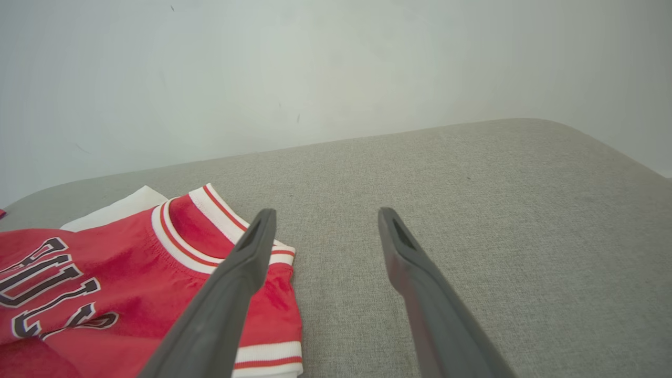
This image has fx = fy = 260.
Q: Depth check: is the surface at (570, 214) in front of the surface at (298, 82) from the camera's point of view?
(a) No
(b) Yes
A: b
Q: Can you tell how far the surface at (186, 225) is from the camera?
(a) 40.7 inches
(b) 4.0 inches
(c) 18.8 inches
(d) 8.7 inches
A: d
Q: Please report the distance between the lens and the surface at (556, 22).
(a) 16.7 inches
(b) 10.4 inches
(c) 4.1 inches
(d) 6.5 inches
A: a
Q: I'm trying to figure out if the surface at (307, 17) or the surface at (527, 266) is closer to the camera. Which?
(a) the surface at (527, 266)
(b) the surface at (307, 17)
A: a
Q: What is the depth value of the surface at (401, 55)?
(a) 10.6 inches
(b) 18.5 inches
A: b
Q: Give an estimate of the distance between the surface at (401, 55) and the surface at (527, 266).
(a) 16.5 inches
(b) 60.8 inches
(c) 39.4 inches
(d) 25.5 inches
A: a
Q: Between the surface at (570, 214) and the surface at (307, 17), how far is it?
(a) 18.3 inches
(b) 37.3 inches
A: a
